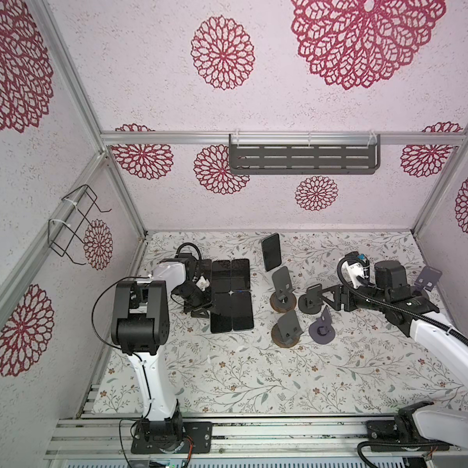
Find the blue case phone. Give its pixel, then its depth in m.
(240, 272), 1.101 m
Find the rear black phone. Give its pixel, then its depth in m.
(271, 246), 1.005 m
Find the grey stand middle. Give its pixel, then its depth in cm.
(311, 303), 96.3 cm
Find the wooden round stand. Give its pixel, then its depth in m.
(286, 332), 0.875 m
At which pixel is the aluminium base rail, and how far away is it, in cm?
(72, 437), 76.7 cm
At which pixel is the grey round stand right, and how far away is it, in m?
(426, 279), 0.982 m
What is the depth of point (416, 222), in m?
1.24
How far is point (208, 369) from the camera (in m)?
0.87
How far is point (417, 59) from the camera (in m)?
0.80
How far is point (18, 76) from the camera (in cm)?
65.4
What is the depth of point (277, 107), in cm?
88.5
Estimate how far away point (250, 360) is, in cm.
88.8
